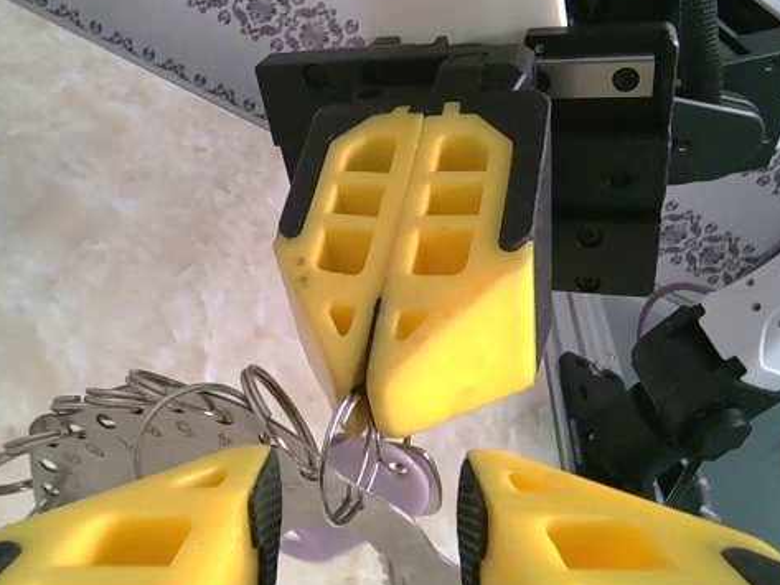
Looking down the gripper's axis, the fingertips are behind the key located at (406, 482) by 27mm.
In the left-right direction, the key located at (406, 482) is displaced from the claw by 7mm right.
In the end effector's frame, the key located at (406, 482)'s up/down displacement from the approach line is 29mm down.
